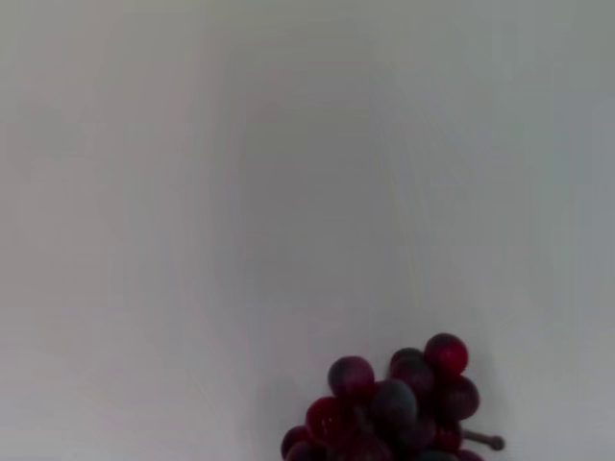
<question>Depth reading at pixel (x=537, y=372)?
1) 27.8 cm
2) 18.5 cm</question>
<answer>1</answer>
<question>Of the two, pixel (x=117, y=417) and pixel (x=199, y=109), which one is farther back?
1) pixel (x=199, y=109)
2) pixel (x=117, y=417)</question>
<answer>1</answer>
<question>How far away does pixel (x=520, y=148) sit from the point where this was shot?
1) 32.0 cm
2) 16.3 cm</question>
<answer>1</answer>
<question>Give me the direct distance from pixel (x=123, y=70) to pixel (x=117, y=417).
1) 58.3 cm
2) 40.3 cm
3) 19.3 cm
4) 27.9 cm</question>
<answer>3</answer>
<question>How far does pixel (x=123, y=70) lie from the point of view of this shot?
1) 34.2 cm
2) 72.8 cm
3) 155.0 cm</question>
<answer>1</answer>
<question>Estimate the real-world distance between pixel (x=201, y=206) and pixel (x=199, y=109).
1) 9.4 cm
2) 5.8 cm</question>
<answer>2</answer>
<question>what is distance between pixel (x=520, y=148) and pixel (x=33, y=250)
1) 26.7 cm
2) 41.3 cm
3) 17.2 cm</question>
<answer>1</answer>
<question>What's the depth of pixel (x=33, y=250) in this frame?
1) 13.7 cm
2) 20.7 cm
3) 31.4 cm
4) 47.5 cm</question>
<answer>3</answer>
